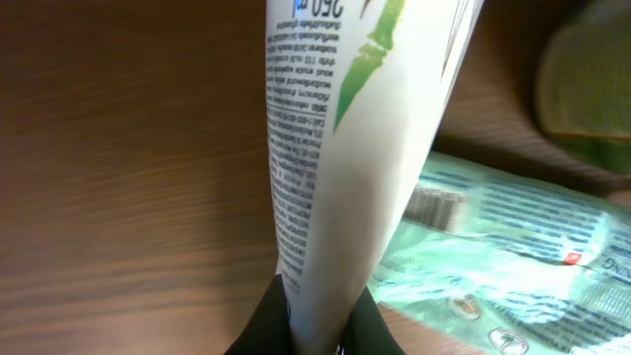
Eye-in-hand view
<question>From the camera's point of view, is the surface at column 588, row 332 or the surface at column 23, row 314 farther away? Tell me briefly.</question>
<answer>That's the surface at column 23, row 314.</answer>
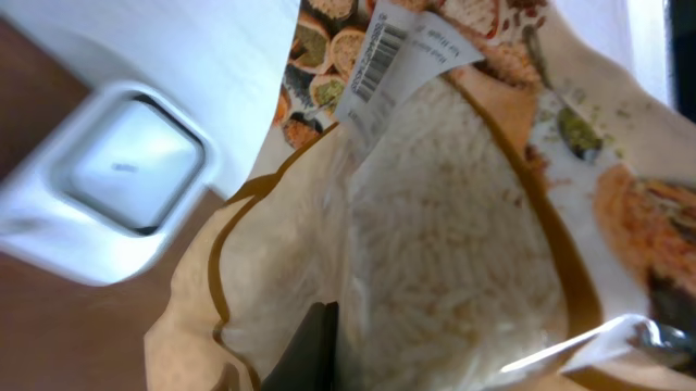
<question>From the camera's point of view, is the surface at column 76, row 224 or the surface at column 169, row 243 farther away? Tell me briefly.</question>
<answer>That's the surface at column 169, row 243.</answer>
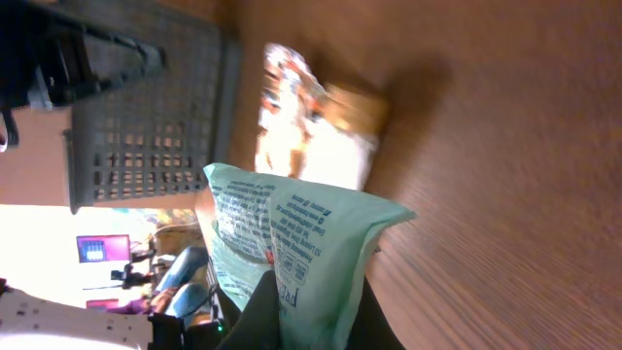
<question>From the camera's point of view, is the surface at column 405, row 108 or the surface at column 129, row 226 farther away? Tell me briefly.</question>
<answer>That's the surface at column 129, row 226.</answer>
